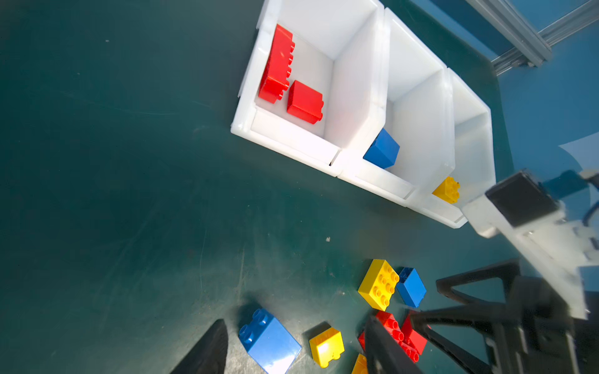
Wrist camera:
Working right-to-left across the frame, which of the blue brick at [271, 346] and the small yellow brick at [446, 191] gets handled last, the blue brick at [271, 346] or the small yellow brick at [446, 191]?

the blue brick

With pixel x increasing to the right, is the small yellow brick at [446, 191]'s x-coordinate minus the image centre's x negative or positive?

positive

